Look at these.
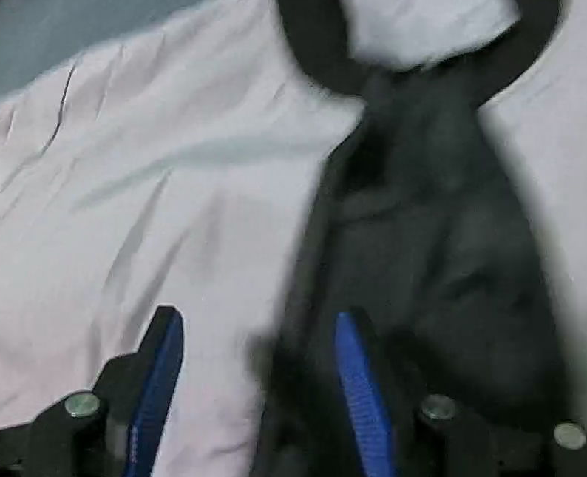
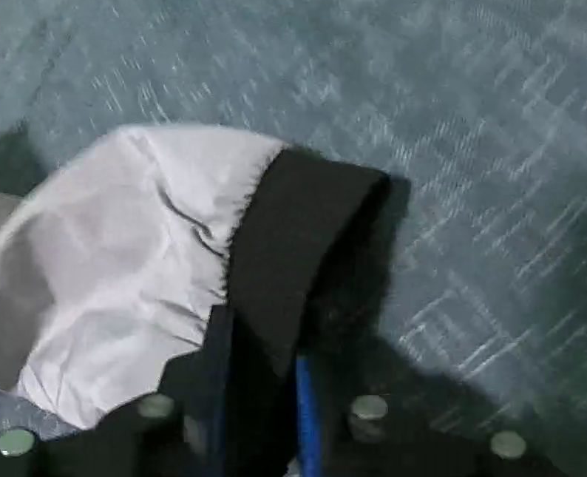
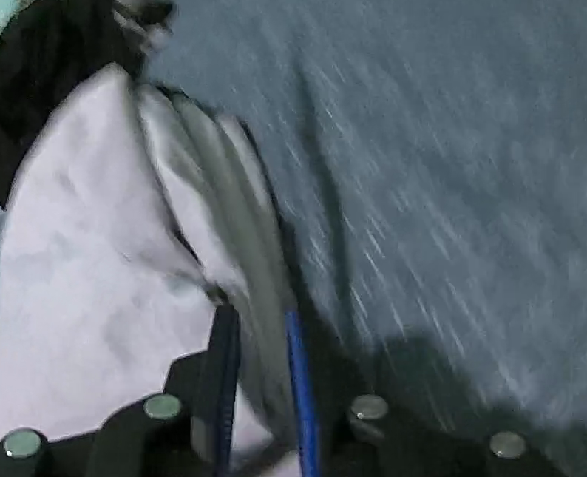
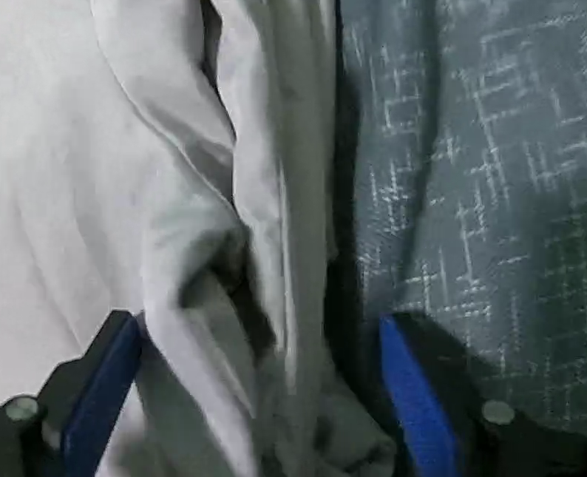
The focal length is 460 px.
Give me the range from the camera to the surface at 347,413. 11.1 cm
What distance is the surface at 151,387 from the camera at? 11.0 cm
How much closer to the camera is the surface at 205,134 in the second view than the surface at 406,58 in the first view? 5.2 cm
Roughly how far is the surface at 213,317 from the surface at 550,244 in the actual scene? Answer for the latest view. 8.9 cm
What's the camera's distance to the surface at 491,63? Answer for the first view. 18.9 cm
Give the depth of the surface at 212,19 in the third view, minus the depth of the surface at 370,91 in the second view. 32.6 cm
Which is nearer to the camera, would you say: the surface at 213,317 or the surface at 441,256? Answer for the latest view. the surface at 213,317
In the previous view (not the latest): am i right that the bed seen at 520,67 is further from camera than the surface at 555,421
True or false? true
